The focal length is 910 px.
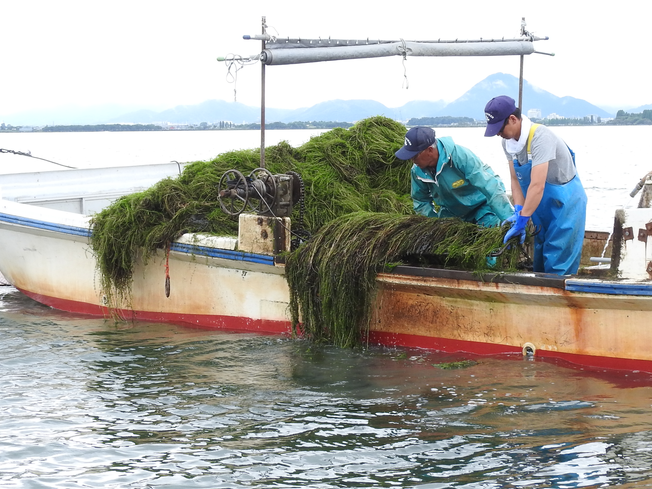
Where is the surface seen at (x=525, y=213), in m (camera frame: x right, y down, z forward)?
(1.49, -0.23, 6.72)

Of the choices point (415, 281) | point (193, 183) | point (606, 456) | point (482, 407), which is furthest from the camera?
point (193, 183)

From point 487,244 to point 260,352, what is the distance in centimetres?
237

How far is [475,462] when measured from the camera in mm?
5479

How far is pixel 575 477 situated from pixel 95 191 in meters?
8.44

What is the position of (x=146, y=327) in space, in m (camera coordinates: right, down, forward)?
(-1.80, 0.83, 9.45)

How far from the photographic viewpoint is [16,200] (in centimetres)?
1155

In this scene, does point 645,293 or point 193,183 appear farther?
point 193,183

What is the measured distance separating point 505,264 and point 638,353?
1236 mm

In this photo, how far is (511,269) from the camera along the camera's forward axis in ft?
23.8

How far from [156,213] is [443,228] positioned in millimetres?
3019

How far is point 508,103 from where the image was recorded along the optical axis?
6.70 meters

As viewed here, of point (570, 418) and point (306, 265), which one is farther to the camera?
point (306, 265)

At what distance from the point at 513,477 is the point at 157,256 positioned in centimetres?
504

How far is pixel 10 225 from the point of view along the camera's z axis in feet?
33.7

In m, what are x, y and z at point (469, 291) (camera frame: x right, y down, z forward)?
(1.15, 0.37, 7.30)

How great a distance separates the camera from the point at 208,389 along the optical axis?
737 centimetres

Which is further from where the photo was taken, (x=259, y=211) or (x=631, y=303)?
(x=259, y=211)

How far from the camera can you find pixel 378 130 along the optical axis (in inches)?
388

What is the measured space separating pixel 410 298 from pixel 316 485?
2750 millimetres

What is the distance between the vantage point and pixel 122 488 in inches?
218

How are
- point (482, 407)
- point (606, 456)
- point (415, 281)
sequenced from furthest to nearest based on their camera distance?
point (415, 281), point (482, 407), point (606, 456)

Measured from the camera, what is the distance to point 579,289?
21.6 ft
